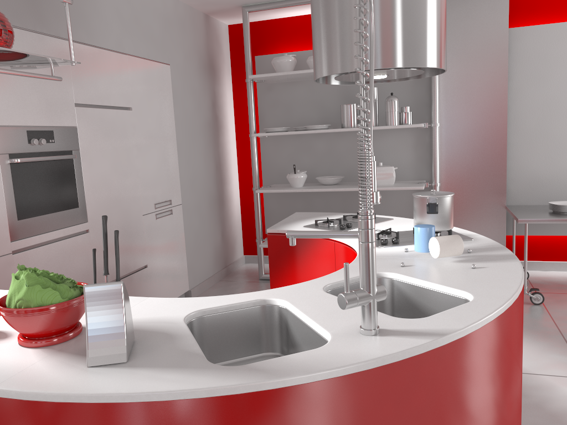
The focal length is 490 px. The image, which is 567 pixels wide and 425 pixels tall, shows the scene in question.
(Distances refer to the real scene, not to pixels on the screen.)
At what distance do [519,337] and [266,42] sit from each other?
4.29 m

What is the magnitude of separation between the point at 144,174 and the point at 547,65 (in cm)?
344

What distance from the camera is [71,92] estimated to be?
9.76 ft

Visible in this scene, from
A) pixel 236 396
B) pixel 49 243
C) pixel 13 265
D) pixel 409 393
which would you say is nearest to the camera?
pixel 236 396

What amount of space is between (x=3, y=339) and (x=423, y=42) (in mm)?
1932

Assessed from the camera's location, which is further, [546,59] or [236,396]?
[546,59]

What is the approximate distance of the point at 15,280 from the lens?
4.10 ft

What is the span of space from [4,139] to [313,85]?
2948mm

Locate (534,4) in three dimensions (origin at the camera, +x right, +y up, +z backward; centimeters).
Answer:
(223, 185, -436)

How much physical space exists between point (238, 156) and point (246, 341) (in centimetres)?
403

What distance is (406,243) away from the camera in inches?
85.3

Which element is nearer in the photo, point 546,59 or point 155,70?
point 155,70

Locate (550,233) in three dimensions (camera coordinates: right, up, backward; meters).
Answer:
(2.36, -0.19, -4.34)

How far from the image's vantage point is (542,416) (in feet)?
7.67

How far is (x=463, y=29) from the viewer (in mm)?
4225

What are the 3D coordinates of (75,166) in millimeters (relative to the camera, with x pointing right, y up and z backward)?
(-1274, 279, -3000)

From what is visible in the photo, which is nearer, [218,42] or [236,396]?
[236,396]

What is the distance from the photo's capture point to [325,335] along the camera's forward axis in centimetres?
126

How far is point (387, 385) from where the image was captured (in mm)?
1106

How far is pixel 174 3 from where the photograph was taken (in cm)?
415

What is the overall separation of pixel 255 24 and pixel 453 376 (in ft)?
15.2

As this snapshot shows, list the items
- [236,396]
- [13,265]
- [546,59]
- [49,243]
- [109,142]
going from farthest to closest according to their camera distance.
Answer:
[546,59] → [109,142] → [49,243] → [13,265] → [236,396]

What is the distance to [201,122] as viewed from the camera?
4.62 m
